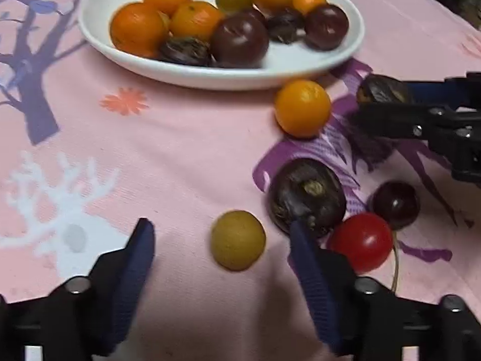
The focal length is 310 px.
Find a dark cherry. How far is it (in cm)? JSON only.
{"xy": [396, 204], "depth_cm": 14.3}
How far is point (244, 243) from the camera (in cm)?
13.1
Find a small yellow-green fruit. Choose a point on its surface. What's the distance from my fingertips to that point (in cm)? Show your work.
Where the fingertips would meet: at (220, 230), depth ≈ 13.1 cm
Small yellow-green fruit: at (237, 240), depth ≈ 13.1 cm
Ahead = object depth - fingertip depth = 13.1 - 13.1 = 0.0 cm
Right of the fingertips ≈ 0.7 cm
Down from the fingertips ≈ 0.5 cm
Total distance = √(ahead² + right² + down²) = √(0.0² + 0.7² + 0.5²) = 0.9 cm
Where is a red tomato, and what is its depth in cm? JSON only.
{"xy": [361, 241], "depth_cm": 12.8}
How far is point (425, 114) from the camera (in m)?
0.12
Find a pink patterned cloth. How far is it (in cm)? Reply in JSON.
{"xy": [125, 170], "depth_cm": 17.2}
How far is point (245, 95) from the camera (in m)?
0.21
